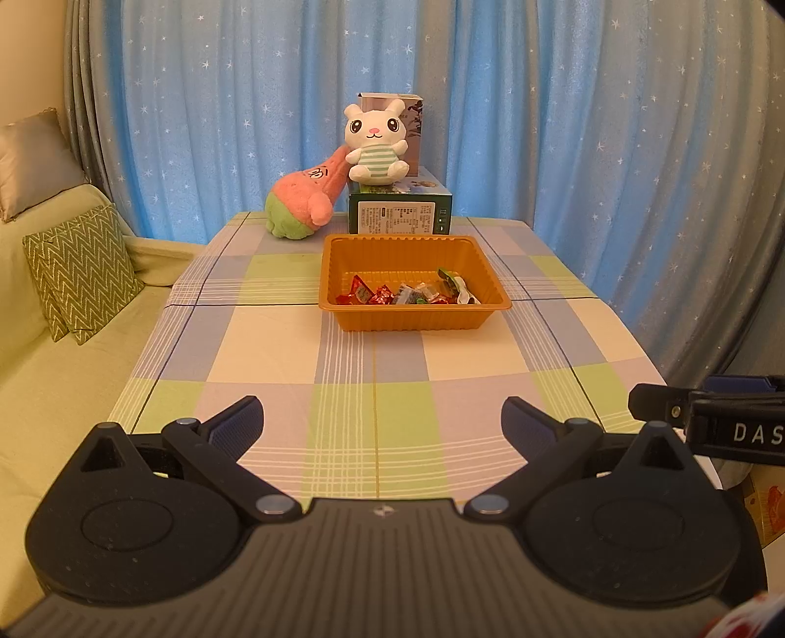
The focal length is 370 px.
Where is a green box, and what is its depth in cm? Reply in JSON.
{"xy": [415, 204], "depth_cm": 69.7}
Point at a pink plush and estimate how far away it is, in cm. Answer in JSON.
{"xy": [300, 200], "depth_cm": 72.8}
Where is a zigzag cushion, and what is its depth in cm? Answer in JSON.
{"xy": [88, 271], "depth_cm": 93.5}
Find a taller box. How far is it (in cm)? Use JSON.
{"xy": [369, 100], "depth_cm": 68.7}
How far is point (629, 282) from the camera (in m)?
1.051
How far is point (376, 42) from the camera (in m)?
0.801
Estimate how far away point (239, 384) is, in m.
0.442
